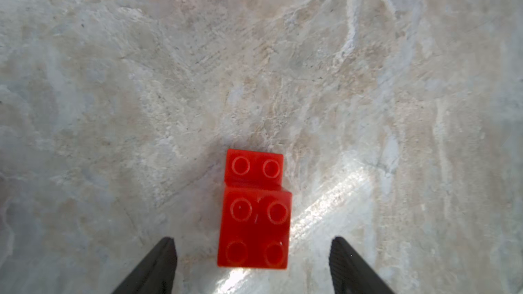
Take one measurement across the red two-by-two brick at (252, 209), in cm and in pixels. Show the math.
Physical size ≈ 3.0 cm
Edges: (223, 207), (290, 213)
Apparent size = √((290 − 223)² + (213 − 207)²) = 67 px
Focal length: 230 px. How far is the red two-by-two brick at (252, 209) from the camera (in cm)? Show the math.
Distance = focal length × physical size ÷ apparent size = 230 × 3.0 ÷ 67 = 10.3 cm
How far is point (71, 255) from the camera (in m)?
0.124
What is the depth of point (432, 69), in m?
0.168
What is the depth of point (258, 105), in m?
0.147
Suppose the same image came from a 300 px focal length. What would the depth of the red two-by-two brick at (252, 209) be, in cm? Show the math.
Distance = focal length × physical size ÷ apparent size = 300 × 3.0 ÷ 67 = 13.4 cm
